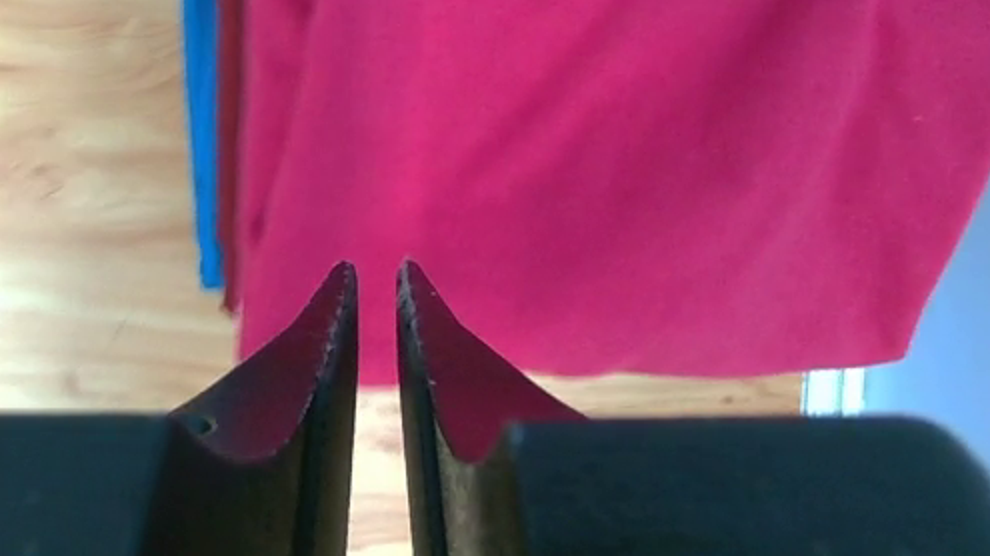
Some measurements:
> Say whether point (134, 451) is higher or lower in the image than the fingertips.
lower
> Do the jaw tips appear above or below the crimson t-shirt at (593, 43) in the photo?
below
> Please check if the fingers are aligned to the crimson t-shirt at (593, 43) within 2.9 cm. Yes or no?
no
